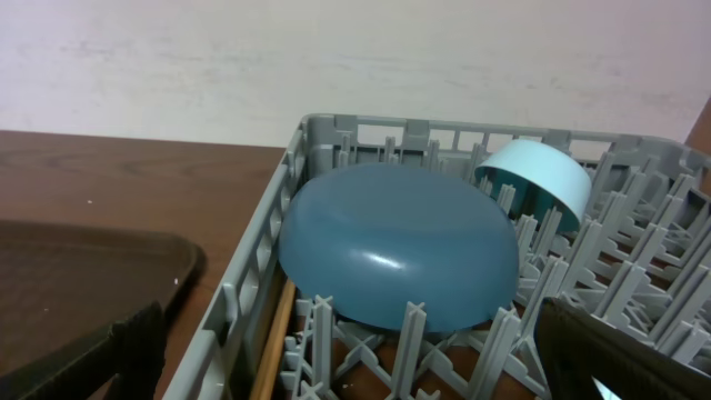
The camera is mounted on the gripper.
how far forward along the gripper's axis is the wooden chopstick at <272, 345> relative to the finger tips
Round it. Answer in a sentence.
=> The wooden chopstick at <272, 345> lies ahead of the gripper tips, along the gripper axis, by 12 cm.
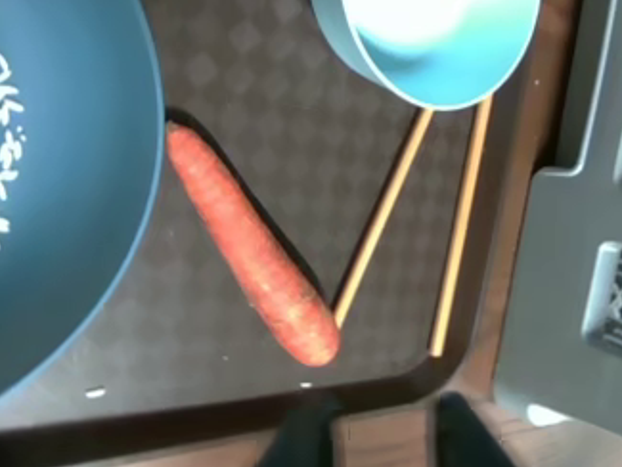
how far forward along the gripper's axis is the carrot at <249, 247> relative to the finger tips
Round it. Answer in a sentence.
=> The carrot at <249, 247> lies ahead of the gripper tips, along the gripper axis, by 16 cm.
